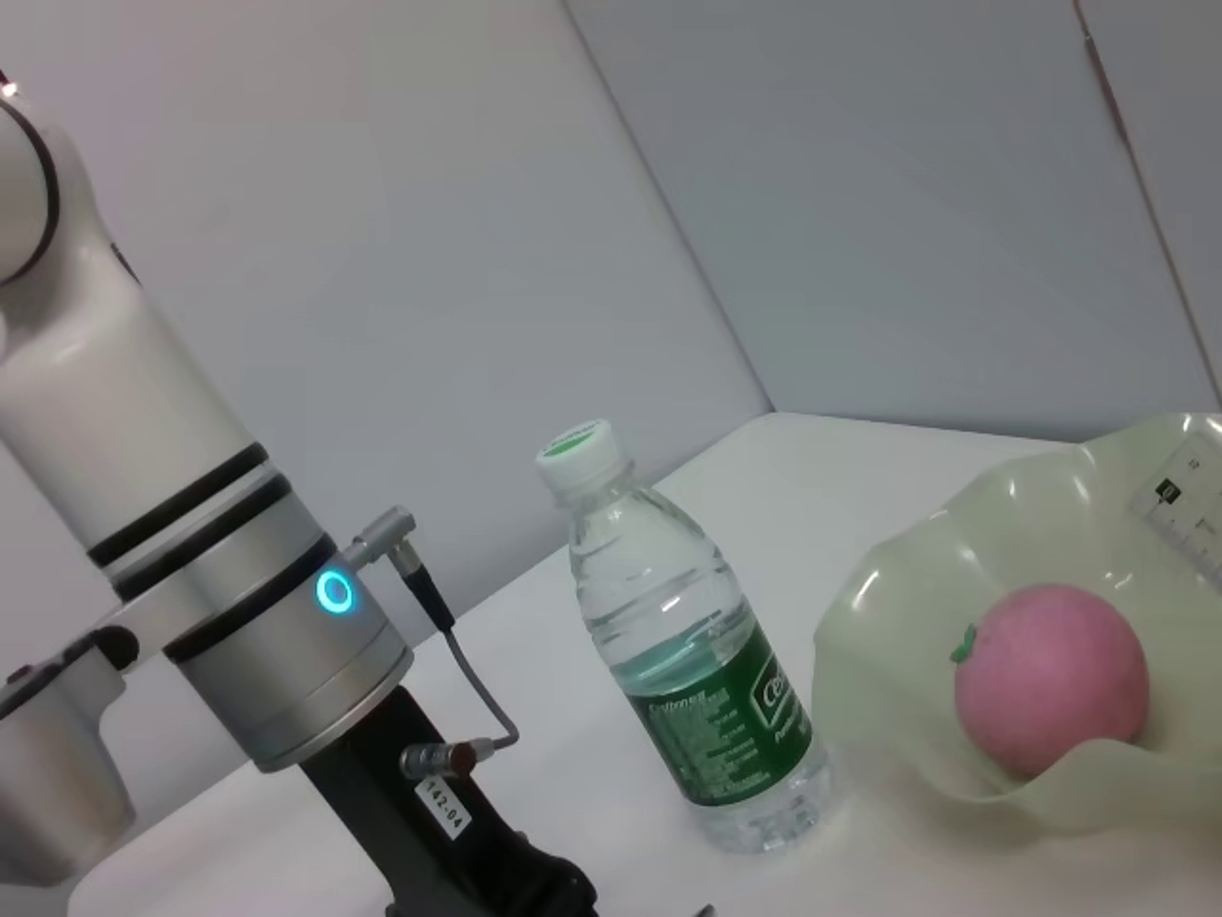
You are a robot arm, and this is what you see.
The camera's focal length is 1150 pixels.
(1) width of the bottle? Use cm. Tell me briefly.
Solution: Something like 5.9 cm.
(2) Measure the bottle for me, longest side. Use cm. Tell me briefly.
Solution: Somewhere around 18.2 cm.
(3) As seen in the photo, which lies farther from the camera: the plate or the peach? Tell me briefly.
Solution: The plate sits farther back.
